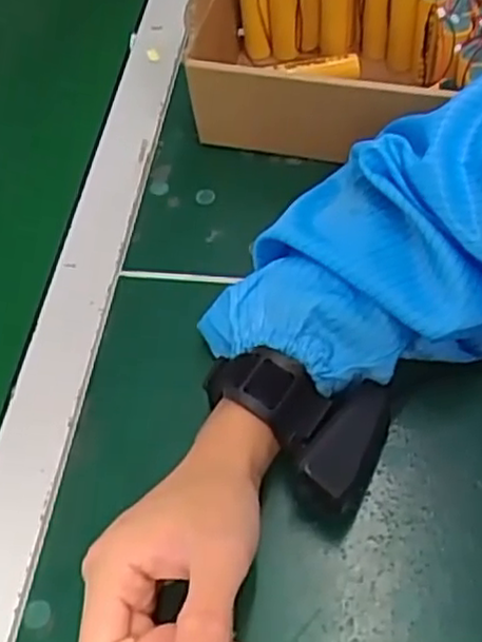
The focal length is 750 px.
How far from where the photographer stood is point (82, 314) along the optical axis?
0.478 meters

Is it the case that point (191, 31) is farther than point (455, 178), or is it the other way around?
point (191, 31)

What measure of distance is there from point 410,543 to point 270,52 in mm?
388

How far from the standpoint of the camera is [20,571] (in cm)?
38.9

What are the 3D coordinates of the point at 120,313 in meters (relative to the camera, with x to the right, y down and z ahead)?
(-0.076, -0.005, 0.479)

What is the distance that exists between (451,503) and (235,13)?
0.385 metres

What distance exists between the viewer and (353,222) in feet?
1.326

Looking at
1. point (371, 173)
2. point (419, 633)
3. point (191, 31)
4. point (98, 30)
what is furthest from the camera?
point (98, 30)

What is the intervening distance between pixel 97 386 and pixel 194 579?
173 mm

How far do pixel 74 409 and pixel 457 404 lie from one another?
0.725 feet

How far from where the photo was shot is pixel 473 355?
0.423 m

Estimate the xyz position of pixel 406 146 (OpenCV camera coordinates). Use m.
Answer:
(0.091, -0.096, 0.404)

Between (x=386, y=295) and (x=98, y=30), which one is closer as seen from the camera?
(x=386, y=295)

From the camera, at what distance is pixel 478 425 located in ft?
1.365

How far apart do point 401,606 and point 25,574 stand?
0.190m

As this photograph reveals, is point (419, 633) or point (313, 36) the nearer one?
point (419, 633)

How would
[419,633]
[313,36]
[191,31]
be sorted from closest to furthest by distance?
[419,633]
[191,31]
[313,36]

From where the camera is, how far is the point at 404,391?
1.395 feet

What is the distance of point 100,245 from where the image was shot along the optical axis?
49.8cm

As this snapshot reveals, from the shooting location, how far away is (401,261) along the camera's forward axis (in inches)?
15.40

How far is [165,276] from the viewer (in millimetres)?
488

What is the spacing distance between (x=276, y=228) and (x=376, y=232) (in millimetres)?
55

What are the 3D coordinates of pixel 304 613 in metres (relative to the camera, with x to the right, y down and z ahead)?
(0.031, 0.144, 0.370)
